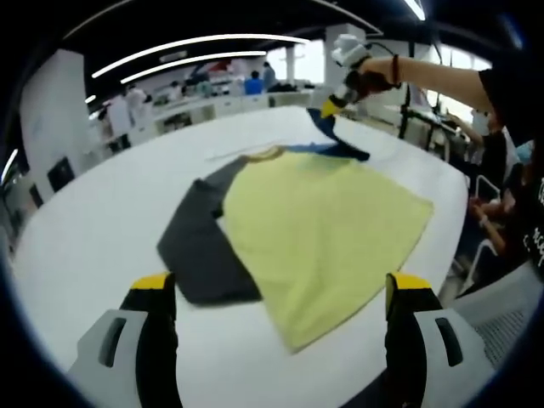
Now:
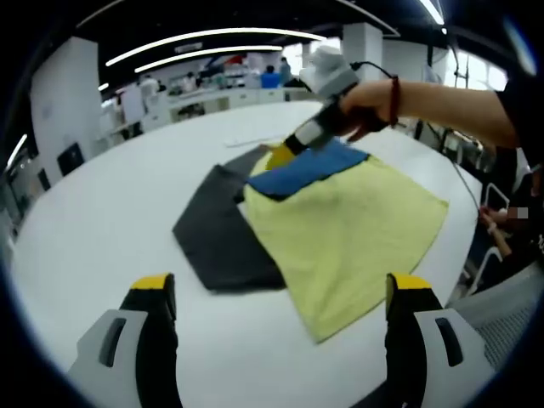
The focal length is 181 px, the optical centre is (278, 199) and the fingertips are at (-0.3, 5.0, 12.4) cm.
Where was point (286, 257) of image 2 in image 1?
[262, 270]
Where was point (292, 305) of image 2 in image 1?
[268, 316]
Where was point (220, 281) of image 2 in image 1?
[201, 295]
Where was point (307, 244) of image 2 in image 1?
[284, 255]
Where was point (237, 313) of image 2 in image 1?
[217, 324]
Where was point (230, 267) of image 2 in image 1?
[210, 281]
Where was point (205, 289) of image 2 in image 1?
[188, 303]
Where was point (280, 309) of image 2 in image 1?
[256, 321]
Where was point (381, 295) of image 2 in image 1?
[359, 303]
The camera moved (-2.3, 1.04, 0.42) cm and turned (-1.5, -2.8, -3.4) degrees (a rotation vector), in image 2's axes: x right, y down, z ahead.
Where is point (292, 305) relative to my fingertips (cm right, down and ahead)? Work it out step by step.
Match in image 1: (268, 316)
Lens distortion: too large to triangulate
Estimated depth ≈ 16.1 cm
Right of the camera ≈ 1.4 cm
Down from the camera ≈ 10.7 cm
Offset = (right, down, depth) − fingertips = (1.4, 10.7, 16.1) − (-0.3, 5.0, 12.4) = (1.7, 5.7, 3.7) cm
Would the fingertips close on that exact spot? no
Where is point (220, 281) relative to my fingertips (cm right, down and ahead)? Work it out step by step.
Match in image 1: (201, 295)
Lens distortion: too large to triangulate
Estimated depth ≈ 17.2 cm
Right of the camera ≈ -6.2 cm
Down from the camera ≈ 8.7 cm
Offset = (right, down, depth) − fingertips = (-6.2, 8.7, 17.2) − (-0.3, 5.0, 12.4) = (-5.9, 3.7, 4.8) cm
Would the fingertips close on that exact spot? no
